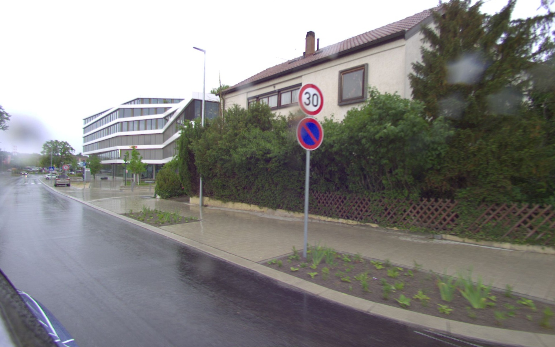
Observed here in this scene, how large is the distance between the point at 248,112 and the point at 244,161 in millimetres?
3016

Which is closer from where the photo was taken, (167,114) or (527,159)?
(527,159)

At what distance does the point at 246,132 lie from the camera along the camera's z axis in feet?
37.6

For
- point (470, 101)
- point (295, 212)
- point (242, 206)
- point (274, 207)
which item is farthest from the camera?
point (242, 206)

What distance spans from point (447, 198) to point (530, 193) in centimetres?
197

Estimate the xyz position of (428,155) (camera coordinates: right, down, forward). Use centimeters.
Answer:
(344, -37, 638)

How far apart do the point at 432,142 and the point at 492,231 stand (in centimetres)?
213

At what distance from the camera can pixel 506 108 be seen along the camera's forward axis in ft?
19.1

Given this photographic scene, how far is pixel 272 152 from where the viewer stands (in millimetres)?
9622

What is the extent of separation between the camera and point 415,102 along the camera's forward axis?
6325 mm

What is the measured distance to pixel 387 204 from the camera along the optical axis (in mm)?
7600

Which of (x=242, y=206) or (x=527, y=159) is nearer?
(x=527, y=159)

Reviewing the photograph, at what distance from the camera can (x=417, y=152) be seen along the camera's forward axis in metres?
6.49

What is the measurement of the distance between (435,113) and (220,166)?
8.61 meters

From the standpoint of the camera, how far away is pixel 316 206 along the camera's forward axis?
940cm

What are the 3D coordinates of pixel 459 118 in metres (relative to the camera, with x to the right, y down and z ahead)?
(4.11, -1.15, 6.37)

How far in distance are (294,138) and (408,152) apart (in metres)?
3.19

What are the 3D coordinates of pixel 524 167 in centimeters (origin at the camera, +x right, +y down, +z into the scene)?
(488, -10, 560)

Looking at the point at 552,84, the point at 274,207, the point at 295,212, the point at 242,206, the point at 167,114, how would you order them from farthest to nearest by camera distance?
1. the point at 167,114
2. the point at 242,206
3. the point at 274,207
4. the point at 295,212
5. the point at 552,84

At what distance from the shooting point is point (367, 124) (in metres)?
7.04

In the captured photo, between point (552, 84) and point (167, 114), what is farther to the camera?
point (167, 114)

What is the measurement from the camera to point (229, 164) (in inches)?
475

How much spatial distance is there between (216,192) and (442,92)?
33.9 feet
